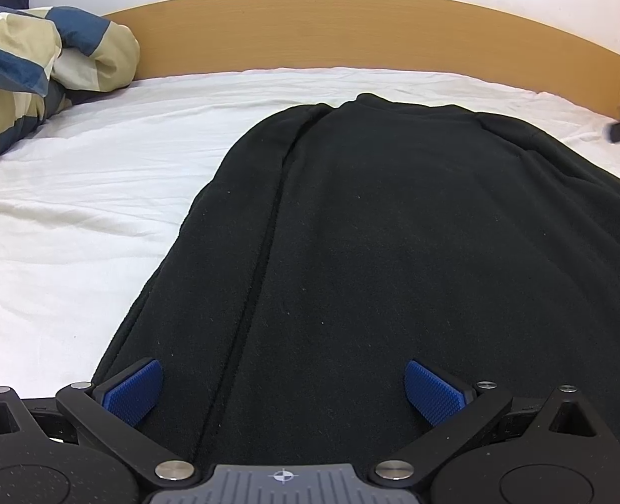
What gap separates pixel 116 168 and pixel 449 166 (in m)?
0.348

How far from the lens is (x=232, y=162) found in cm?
29.6

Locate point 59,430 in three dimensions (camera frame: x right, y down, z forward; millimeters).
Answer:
(-66, 47, 74)

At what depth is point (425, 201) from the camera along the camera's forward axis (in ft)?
0.914

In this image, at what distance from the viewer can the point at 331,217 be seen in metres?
0.253

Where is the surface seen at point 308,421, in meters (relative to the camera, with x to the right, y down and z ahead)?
(0.000, 0.064, 0.132)

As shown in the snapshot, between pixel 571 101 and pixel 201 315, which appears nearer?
pixel 201 315

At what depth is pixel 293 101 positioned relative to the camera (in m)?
0.555

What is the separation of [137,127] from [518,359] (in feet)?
1.759

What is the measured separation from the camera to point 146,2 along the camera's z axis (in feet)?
2.524

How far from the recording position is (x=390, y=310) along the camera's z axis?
0.181 meters

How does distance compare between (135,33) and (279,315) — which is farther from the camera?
(135,33)

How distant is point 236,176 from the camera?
0.923ft

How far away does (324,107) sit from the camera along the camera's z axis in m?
0.475

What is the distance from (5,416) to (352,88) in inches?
28.27

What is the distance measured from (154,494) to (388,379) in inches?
4.56

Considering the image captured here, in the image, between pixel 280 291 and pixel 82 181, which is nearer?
pixel 280 291
